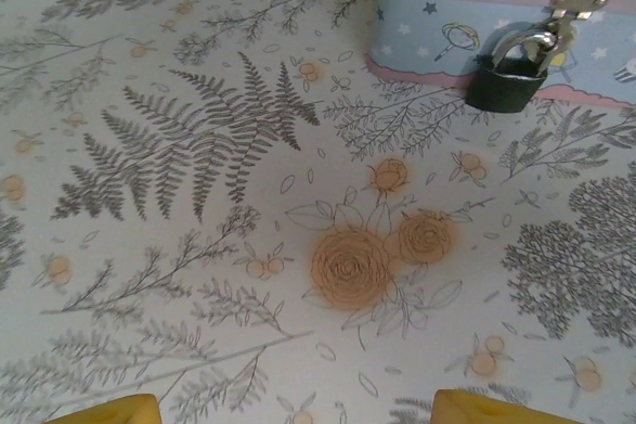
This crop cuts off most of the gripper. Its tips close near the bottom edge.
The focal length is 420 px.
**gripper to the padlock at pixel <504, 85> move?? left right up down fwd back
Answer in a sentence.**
The move that takes the tool tip to the padlock at pixel <504, 85>, in its own frame, is 0.111 meters to the right, 0.059 meters up and 0.166 meters forward.

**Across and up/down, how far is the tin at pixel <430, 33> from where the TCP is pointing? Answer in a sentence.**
For a straight-on approach to the tin at pixel <430, 33>, shift the end effector 0.070 meters to the right and 0.083 meters up.

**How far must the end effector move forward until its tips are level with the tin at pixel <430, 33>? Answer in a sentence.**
In the pointing direction, the distance still to close between the jaws and the tin at pixel <430, 33> is 0.169 meters.

